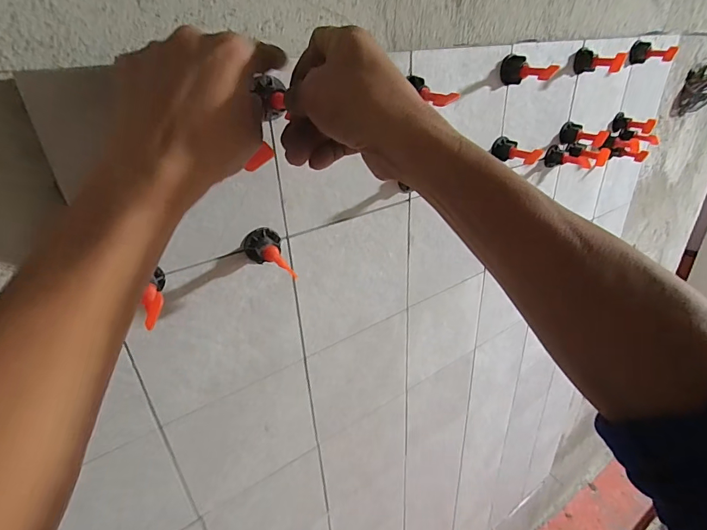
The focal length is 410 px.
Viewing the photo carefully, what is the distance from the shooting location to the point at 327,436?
0.544 m

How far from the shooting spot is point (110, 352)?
0.204 metres

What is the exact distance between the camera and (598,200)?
28.64 inches

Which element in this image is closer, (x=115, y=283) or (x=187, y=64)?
(x=115, y=283)

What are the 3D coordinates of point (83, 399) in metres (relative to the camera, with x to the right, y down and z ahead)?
(-0.119, 0.060, 0.193)

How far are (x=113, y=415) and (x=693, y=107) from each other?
3.783 ft

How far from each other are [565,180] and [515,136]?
7.11 inches

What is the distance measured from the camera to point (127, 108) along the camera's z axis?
9.14 inches

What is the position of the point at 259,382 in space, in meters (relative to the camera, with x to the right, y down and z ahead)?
(-0.097, 0.123, 0.440)

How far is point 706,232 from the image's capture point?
6.335 ft

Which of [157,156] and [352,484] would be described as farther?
[352,484]

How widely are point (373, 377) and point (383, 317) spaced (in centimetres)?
8.9

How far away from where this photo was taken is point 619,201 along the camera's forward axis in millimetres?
779

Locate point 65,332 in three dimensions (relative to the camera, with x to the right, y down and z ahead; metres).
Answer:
(-0.123, 0.029, 0.186)

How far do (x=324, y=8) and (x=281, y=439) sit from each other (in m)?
0.451

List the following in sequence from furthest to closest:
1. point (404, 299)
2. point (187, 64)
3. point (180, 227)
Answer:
point (404, 299) > point (180, 227) > point (187, 64)

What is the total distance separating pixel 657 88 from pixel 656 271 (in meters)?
0.744

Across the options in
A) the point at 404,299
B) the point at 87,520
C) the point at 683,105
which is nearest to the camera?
the point at 87,520

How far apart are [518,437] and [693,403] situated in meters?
0.897

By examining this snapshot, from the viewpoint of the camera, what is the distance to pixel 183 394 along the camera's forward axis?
39.8cm

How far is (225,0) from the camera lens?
31.1 centimetres

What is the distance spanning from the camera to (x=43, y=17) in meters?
0.263

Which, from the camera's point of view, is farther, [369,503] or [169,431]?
[369,503]
